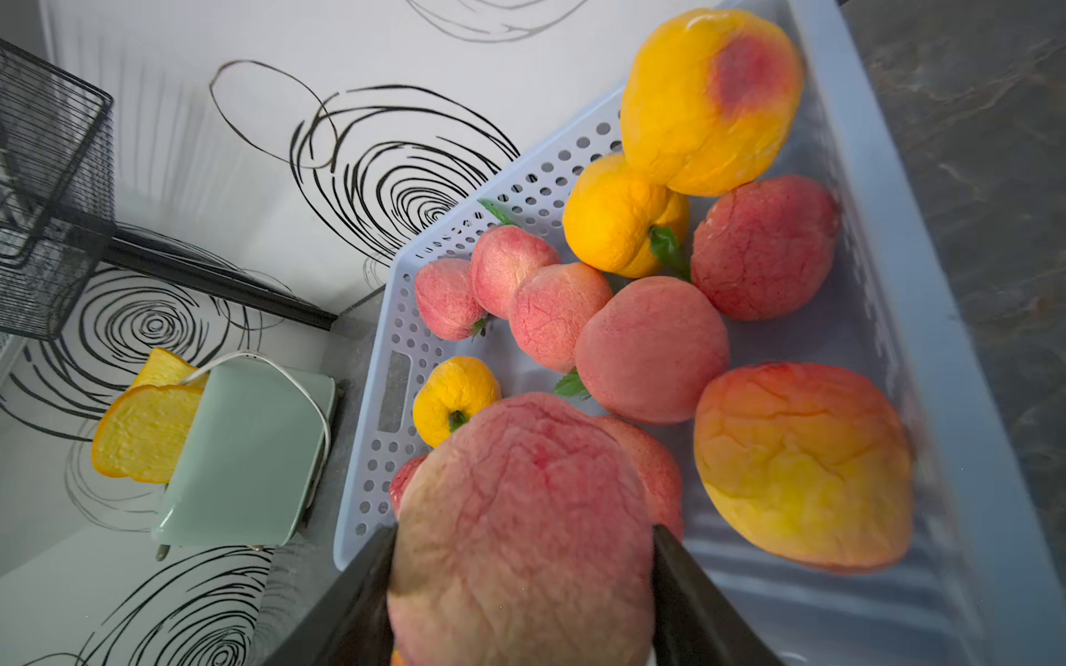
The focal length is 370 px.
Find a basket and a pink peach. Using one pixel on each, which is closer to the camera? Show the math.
Basket: at (438, 230), depth ≈ 32.3 cm
Pink peach: at (518, 462), depth ≈ 8.4 cm
Comparison: 8.4 < 32.3
Closer: pink peach
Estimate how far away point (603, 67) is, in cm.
30.7
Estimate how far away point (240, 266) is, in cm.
66.5
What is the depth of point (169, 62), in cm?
34.6
